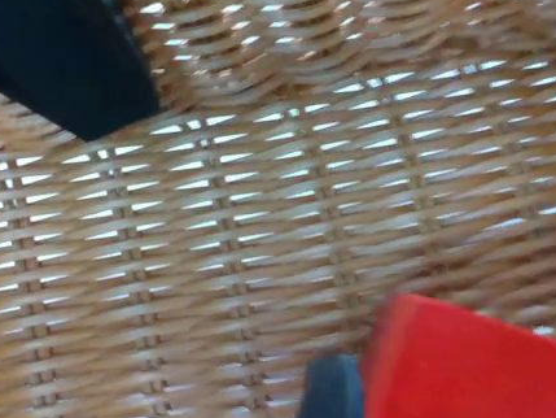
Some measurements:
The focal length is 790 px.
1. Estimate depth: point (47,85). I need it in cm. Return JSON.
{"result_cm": 16.6}
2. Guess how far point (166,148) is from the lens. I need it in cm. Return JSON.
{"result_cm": 24.6}
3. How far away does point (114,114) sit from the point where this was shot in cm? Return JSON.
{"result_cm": 18.3}
